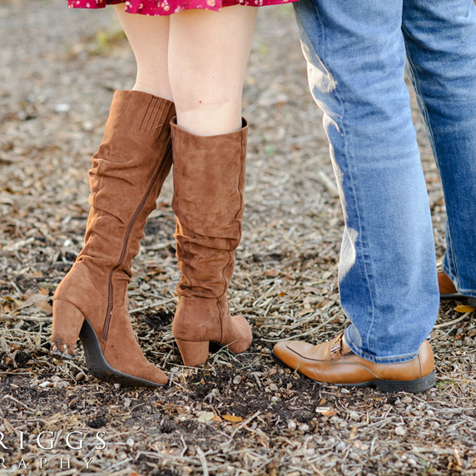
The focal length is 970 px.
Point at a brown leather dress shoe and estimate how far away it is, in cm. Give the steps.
Pixel: (357, 367)
Edge pixels: (272, 354), (435, 377)
Size in pixels = sqrt((435 - 272)^2 + (377 - 354)^2) = 165 px
Real size ≈ 27.9 cm
Distance from the camera = focal length * real size / size in pixels = 970 * 27.9 / 165 = 164.0 cm
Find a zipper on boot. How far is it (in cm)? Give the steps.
Pixel: (127, 239)
Edge pixels: (101, 335), (169, 142)
Size in pixels = sqrt((169 - 101)^2 + (335 - 142)^2) = 205 px
Real size ≈ 34.7 cm
Distance from the camera = focal length * real size / size in pixels = 970 * 34.7 / 205 = 164.2 cm
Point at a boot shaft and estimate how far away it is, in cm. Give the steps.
Pixel: (126, 177)
Edge pixels: (105, 267), (146, 94)
Size in pixels = sqrt((146 - 105)^2 + (267 - 94)^2) = 178 px
Real size ≈ 29.8 cm
Distance from the camera = focal length * real size / size in pixels = 970 * 29.8 / 178 = 162.4 cm
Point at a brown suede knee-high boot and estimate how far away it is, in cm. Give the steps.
Pixel: (116, 240)
Edge pixels: (93, 373), (141, 93)
Size in pixels = sqrt((141 - 93)^2 + (373 - 93)^2) = 284 px
Real size ≈ 47.6 cm
Distance from the camera = focal length * real size / size in pixels = 970 * 47.6 / 284 = 162.6 cm
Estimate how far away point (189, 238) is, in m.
1.62
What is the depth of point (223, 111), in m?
1.55
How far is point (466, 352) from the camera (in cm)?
175.6
